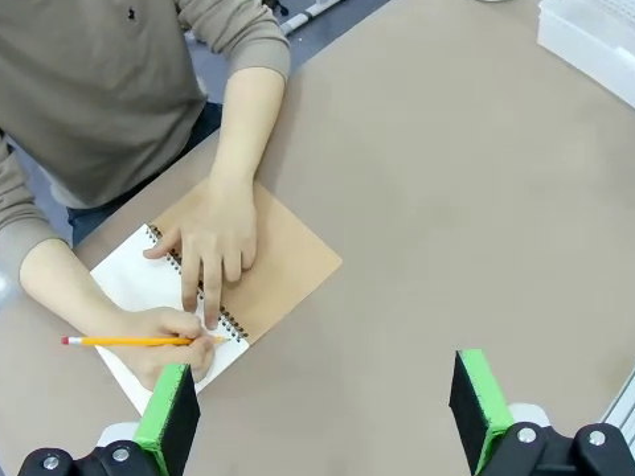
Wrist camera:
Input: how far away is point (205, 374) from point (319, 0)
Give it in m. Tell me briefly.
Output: Measured point to point, point (319, 0) and point (205, 374) are 1.942 m apart.
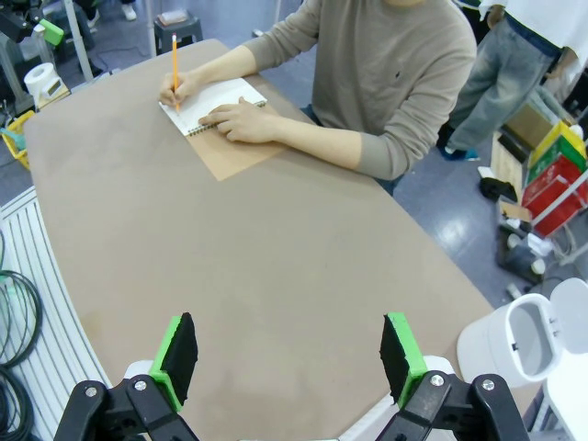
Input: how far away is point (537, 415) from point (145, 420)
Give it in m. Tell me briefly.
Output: Measured point to point, point (145, 420) and point (537, 415) are 1.958 m apart.
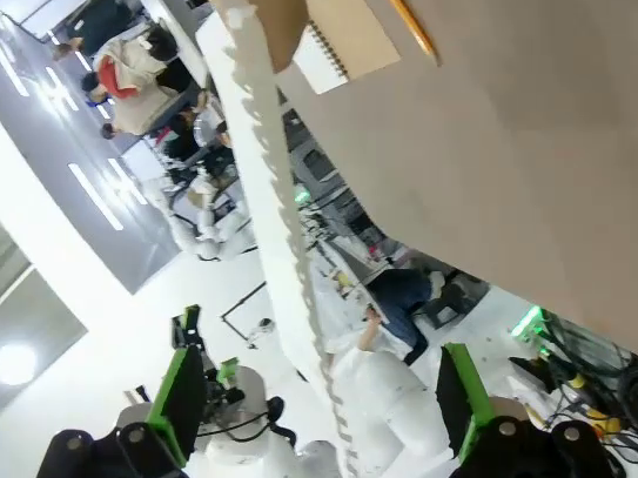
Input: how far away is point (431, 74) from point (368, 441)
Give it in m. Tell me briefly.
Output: Measured point to point, point (368, 441) and point (431, 74) are 0.756 m apart.
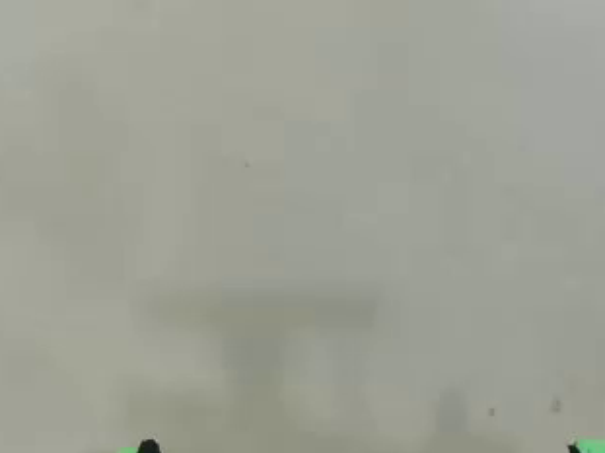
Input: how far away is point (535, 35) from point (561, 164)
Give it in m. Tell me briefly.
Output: Measured point to point, point (561, 164) and point (535, 35) are 0.056 m apart.
